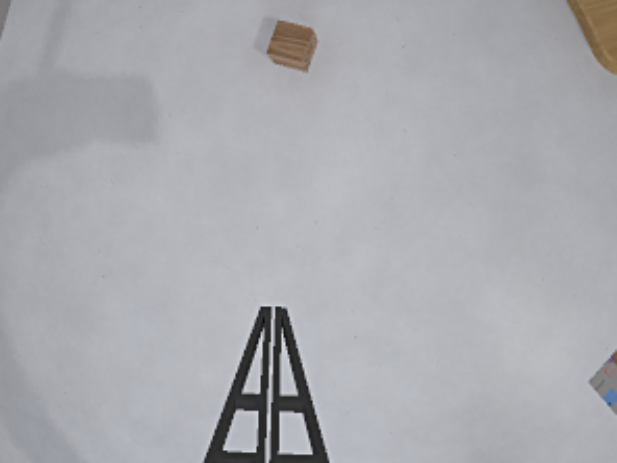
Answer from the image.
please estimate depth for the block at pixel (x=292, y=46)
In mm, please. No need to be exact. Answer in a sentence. It's roughly 313 millimeters from the lens.
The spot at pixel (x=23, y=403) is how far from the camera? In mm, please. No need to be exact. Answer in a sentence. It's roughly 433 millimeters from the lens.
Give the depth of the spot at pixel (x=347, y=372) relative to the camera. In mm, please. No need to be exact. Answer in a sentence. Its depth is about 362 millimeters.
